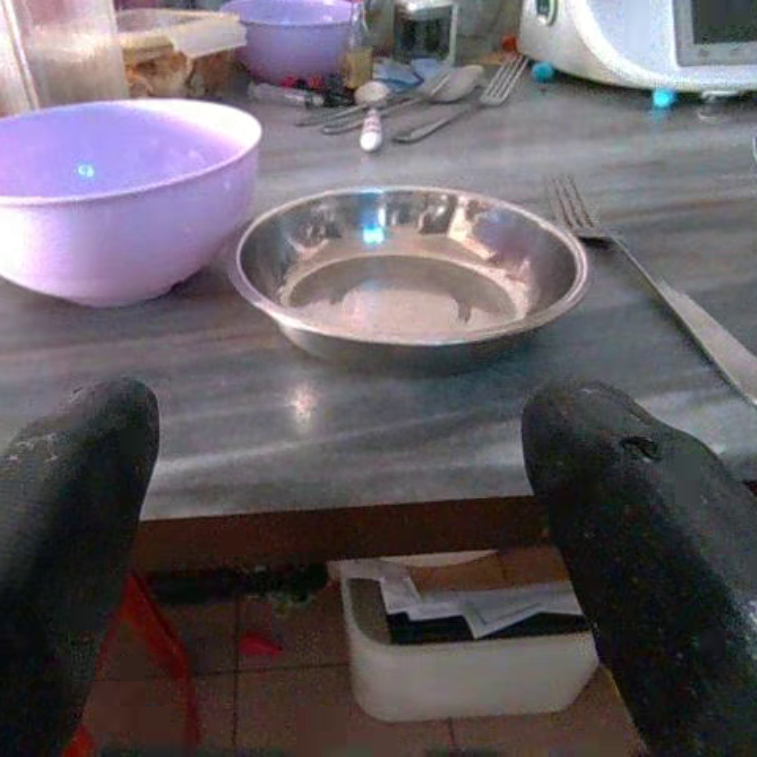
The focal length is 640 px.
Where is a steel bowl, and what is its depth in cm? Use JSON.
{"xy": [410, 276], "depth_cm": 29.2}
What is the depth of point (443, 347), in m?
0.210
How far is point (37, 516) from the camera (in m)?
0.064
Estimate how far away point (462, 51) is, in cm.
69.8
